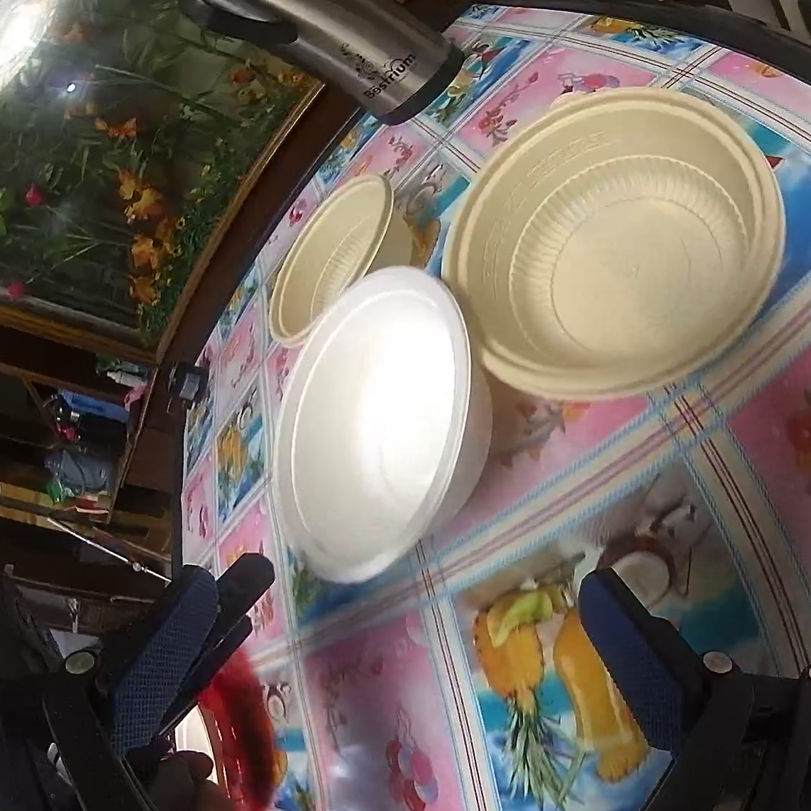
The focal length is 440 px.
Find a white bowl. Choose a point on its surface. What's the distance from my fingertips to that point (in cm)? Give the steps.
Where the fingertips would meet: pixel (399, 562), depth ~ 12.9 cm
White bowl: pixel (384, 423), depth ~ 26.2 cm
Forward = object depth - fingertip depth = 26.2 - 12.9 = 13.3 cm
Right of the fingertips ~ -0.8 cm
Down from the fingertips ~ -4.8 cm
Total distance = sqrt(forward**2 + right**2 + down**2) = sqrt(13.3**2 + (-0.8)**2 + (-4.8)**2) = 14.2 cm
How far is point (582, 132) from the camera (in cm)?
14.8
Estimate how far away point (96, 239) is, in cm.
105.5
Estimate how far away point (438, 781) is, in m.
0.17
